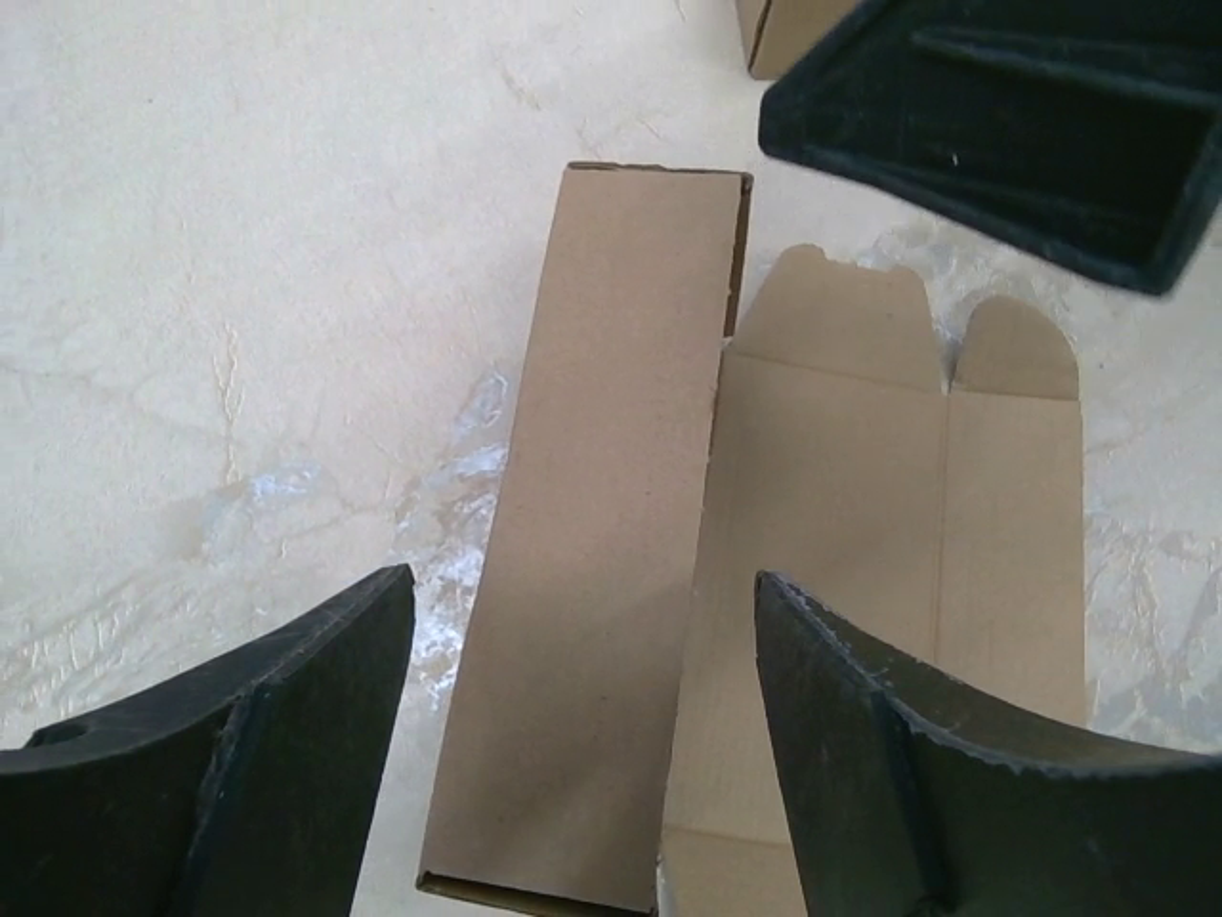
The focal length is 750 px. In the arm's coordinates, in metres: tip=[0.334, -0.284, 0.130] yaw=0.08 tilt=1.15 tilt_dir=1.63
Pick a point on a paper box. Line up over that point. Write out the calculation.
Paper box: pixel (783, 29)
Going straight down, the gripper lands at: (582, 601)
Offset right in the image ≈ 0.079 m
Offset up in the image ≈ 0.241 m
Image right, in the arm's axes = (cos(yaw), sin(yaw)) = (cos(0.08), sin(0.08)) = (0.997, 0.080)
Image up, in the arm's axes = (-sin(yaw), cos(yaw)) = (-0.080, 0.997)
Move = offset right × image right + offset up × image up = 0.079 × (0.997, 0.080) + 0.241 × (-0.080, 0.997) = (0.059, 0.247) m
Target = tip + move = (0.334, -0.284) + (0.059, 0.247) = (0.393, -0.037) m
Length of the move = √(0.059² + 0.247²) = 0.254 m
Already lined up (within 0.02 m)? 0.254 ≥ 0.02, so no
